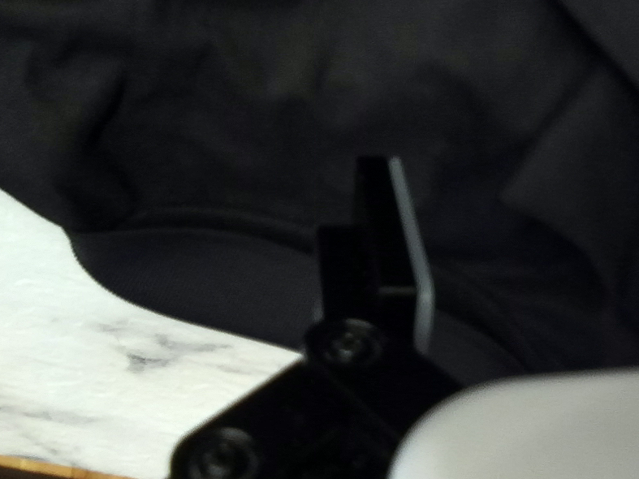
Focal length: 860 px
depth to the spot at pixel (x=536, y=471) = 7.1 cm
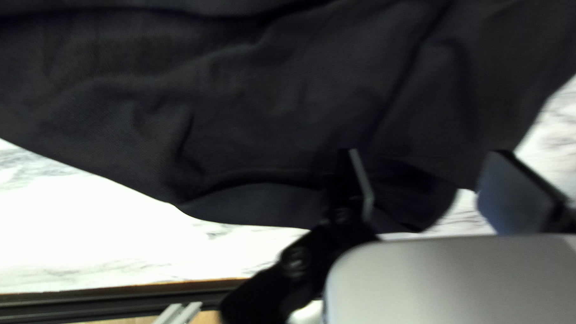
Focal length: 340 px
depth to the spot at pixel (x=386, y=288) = 6.7 cm
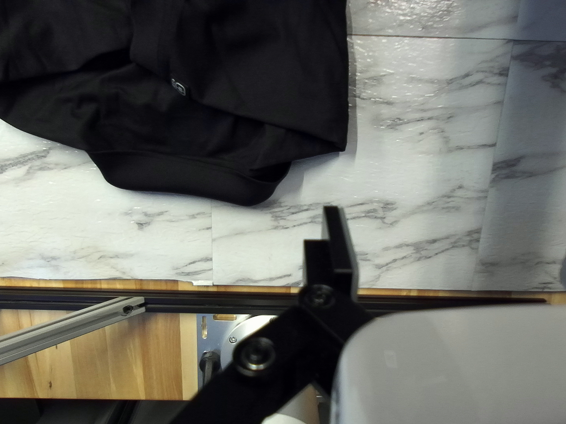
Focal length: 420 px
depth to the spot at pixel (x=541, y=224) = 47.0 cm
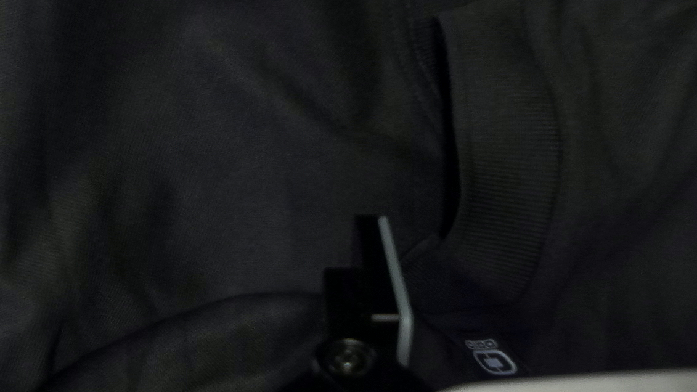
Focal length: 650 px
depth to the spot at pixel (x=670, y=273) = 25.6 cm
